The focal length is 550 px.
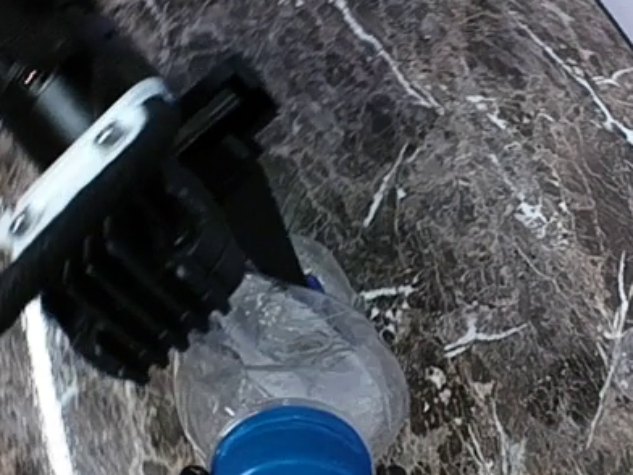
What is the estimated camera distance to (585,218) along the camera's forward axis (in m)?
0.44

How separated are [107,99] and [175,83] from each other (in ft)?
1.02

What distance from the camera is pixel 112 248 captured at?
0.274 ft

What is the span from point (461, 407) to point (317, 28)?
351 millimetres

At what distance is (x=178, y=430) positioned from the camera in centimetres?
34.1

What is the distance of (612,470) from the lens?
354 mm

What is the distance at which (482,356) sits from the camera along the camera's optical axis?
15.05 inches

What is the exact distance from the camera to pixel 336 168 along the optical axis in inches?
16.98

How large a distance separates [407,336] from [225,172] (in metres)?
0.26

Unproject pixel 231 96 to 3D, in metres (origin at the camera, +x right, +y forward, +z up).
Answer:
(-0.026, 0.162, 0.043)

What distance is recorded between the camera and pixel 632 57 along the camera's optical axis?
0.53 m

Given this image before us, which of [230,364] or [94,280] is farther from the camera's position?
[230,364]

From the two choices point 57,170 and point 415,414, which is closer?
point 57,170

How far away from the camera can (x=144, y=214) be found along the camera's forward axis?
9.0cm

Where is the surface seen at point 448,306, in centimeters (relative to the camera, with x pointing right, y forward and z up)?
(9.6, 39.5, -5.0)

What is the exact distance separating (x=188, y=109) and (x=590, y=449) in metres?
0.37

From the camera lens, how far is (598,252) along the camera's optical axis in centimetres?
42.6

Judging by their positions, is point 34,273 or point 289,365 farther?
point 289,365

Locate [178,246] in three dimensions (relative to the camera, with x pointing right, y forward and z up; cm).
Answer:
(-2.3, 9.0, -0.2)

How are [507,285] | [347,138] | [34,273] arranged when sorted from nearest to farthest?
[34,273] < [507,285] < [347,138]

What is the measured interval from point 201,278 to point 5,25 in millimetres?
115

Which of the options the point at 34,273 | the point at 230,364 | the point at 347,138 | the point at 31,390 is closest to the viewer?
the point at 34,273

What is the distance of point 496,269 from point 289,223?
0.16 meters
